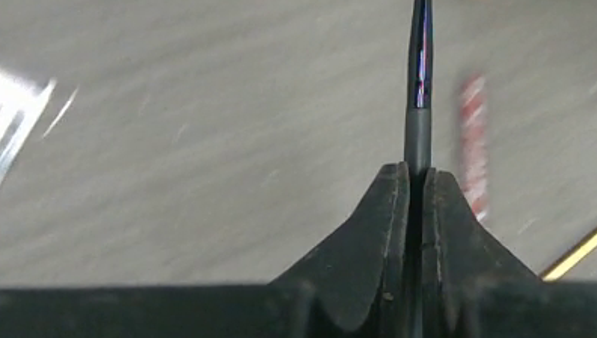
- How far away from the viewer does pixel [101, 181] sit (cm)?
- 36.5 cm
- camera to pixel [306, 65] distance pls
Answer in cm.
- 37.5 cm
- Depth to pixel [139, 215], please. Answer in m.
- 0.363 m
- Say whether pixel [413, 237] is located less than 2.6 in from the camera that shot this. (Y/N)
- N
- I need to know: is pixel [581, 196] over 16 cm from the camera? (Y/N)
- Y
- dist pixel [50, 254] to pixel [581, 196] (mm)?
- 289 mm
